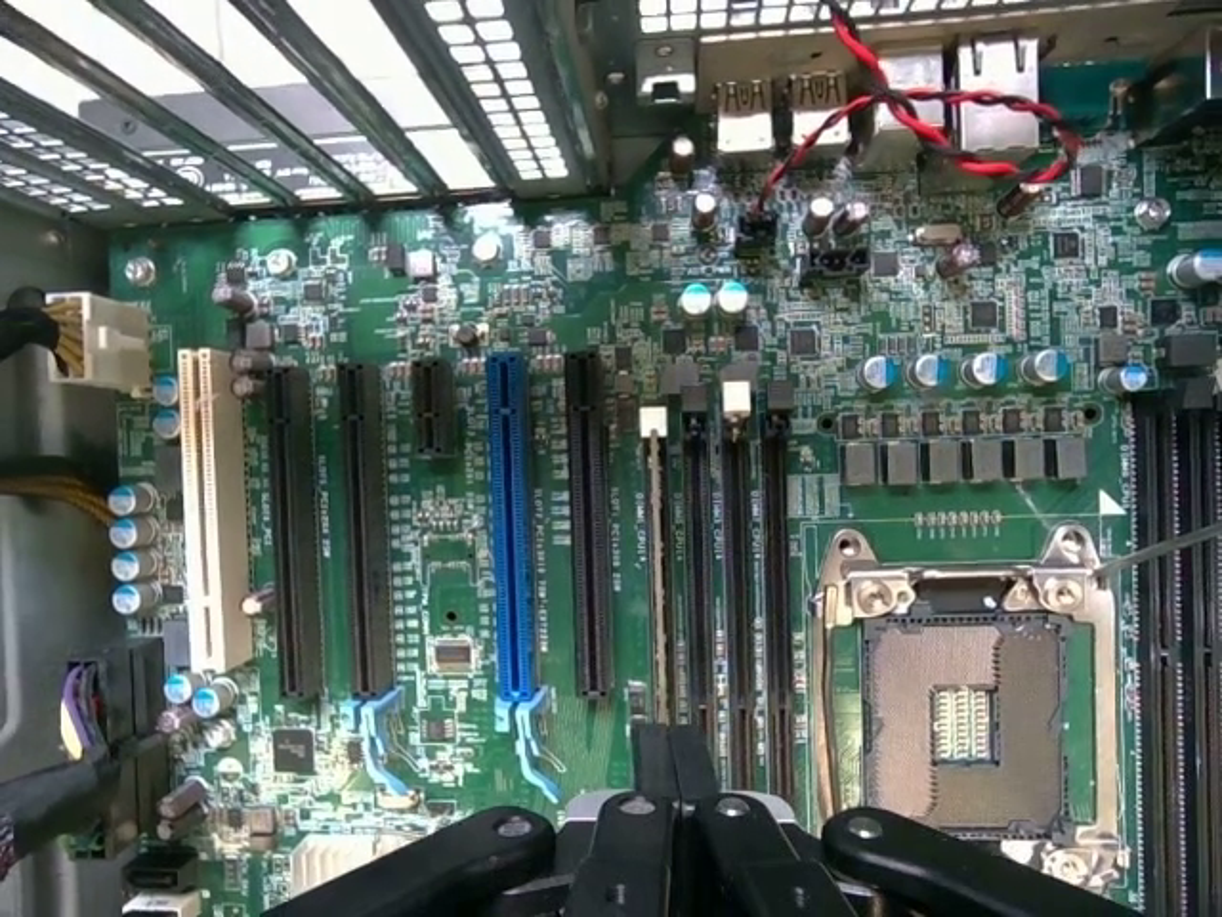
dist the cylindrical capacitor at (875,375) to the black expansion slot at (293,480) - 15.4 cm
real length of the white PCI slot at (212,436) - 8.4 cm
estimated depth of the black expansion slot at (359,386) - 19.7 cm
